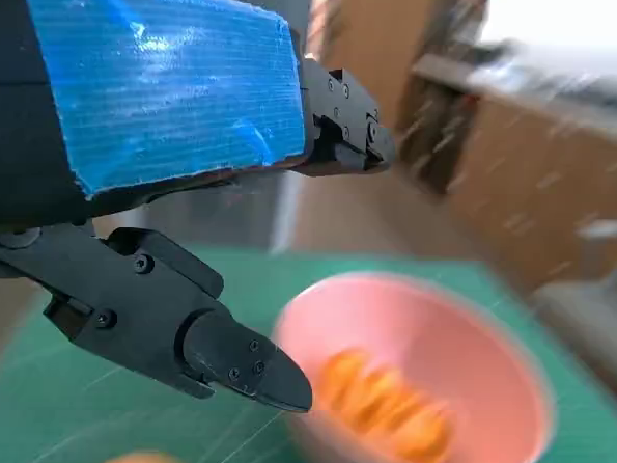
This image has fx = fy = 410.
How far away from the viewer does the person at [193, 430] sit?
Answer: can't see any person
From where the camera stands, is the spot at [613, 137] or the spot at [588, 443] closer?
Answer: the spot at [588, 443]
